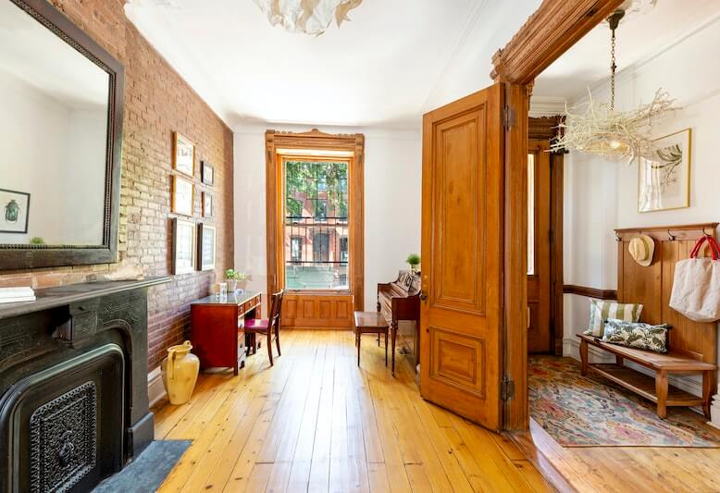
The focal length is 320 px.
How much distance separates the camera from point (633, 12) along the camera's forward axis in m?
2.64

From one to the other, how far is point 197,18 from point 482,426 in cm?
420

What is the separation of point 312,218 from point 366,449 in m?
4.05

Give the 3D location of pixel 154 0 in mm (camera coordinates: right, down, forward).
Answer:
(-1683, -2013, 2641)

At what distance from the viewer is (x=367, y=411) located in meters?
2.82

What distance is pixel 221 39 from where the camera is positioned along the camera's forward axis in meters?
3.16

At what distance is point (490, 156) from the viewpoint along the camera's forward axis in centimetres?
246

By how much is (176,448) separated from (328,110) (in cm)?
439

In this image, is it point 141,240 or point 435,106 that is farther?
point 435,106

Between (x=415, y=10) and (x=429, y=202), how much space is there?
1.63m

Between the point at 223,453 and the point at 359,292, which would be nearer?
the point at 223,453

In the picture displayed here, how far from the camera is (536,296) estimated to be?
4324mm

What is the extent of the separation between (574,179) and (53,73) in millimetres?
5173

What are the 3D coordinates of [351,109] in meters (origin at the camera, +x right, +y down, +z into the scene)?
(-0.13, -2.04, 4.80)

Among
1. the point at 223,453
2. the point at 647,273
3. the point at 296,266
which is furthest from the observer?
the point at 296,266

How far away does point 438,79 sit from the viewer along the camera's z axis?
3955mm

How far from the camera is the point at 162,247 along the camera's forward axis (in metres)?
3.16

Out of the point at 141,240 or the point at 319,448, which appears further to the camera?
the point at 141,240

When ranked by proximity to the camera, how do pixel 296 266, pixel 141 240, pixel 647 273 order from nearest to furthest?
pixel 141 240 → pixel 647 273 → pixel 296 266

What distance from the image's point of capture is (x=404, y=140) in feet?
18.5

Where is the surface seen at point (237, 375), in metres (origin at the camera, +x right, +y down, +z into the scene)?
(-1.35, 1.43, 3.56)

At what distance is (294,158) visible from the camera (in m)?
5.70

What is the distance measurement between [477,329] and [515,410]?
0.64 m
